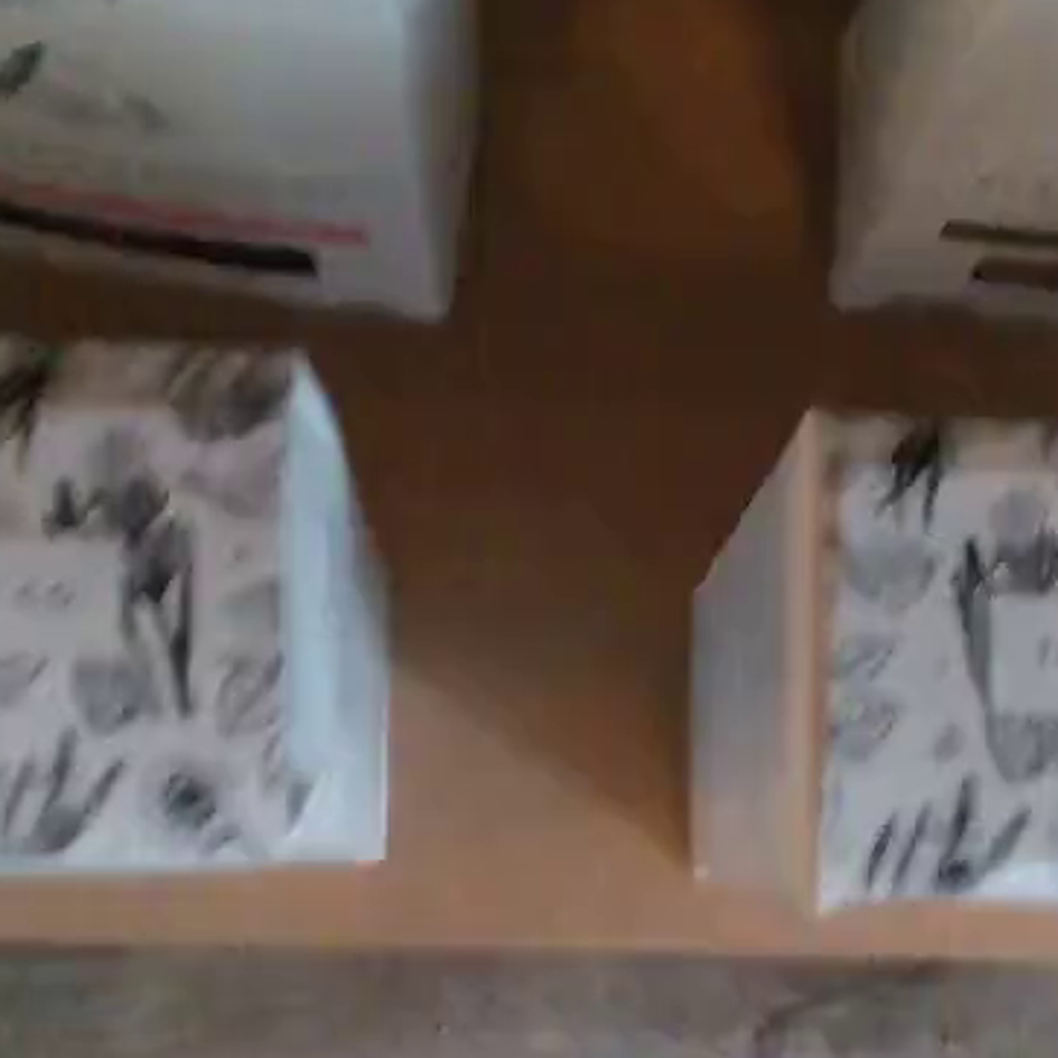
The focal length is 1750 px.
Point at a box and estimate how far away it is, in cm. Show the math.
Position in the image: (16, 604)
Endpoints: (21, 342), (21, 872)
Size in pixels = 872 - 342 = 530 px
Physical size ~ 6.6 cm
Depth = focal length * physical size / size in pixels = 1750 * 6.6 / 530 = 21.8 cm
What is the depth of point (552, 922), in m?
0.400
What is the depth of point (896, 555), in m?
0.221
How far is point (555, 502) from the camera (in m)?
0.410
